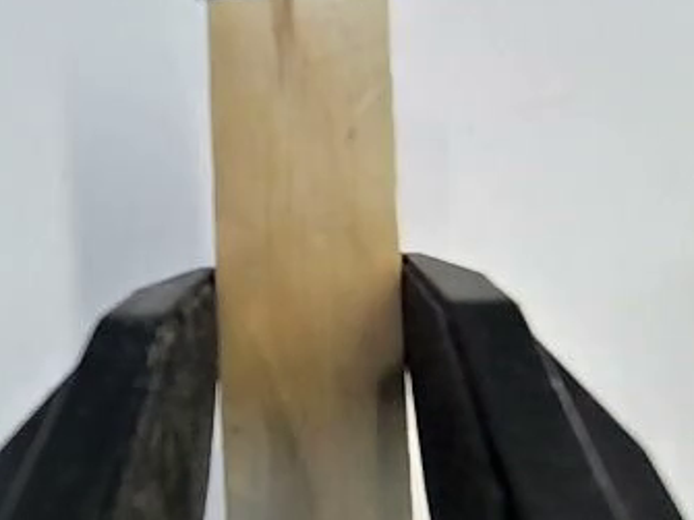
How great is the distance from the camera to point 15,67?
0.149 m

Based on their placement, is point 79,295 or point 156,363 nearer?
point 156,363

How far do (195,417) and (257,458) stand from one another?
14mm

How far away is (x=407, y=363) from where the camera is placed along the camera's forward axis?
90mm

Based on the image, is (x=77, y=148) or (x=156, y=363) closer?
(x=156, y=363)

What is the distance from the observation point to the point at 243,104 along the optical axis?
90 millimetres

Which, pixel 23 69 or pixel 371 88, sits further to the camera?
pixel 23 69

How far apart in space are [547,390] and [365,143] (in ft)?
0.141

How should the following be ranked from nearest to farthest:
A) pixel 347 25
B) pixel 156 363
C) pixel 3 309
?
pixel 156 363 < pixel 347 25 < pixel 3 309

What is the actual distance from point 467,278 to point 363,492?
0.033 metres

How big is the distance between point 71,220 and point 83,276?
0.046 feet

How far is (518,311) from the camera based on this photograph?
7.6cm

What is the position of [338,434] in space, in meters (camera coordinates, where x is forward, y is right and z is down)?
(0.088, -0.001, 0.024)

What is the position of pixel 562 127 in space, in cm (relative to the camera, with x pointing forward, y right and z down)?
(17.9, 5.8, -3.7)

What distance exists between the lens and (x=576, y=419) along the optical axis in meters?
0.064

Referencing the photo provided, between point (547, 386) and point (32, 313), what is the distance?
114 millimetres

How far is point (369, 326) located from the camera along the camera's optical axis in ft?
0.293

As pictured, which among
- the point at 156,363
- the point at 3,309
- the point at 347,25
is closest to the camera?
the point at 156,363

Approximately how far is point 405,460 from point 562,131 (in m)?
0.121

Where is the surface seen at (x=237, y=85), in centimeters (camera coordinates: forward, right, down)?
(9.0, -1.6, -2.5)

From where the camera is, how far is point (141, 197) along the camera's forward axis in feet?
0.483

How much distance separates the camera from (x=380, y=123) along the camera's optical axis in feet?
0.301

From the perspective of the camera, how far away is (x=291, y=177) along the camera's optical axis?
0.294 feet
